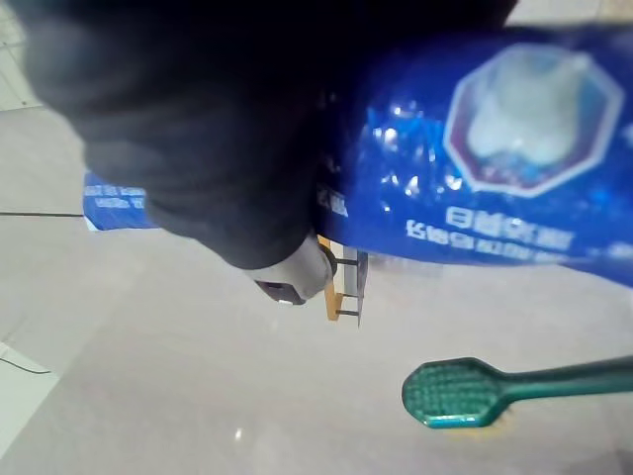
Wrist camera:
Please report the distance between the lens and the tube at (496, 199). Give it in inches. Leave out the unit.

2.4

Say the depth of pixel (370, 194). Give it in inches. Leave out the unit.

2.9

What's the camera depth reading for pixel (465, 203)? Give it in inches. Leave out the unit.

2.5

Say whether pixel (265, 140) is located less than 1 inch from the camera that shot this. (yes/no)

no

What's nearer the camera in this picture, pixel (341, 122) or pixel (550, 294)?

pixel (341, 122)

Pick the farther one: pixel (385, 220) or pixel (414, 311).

pixel (414, 311)

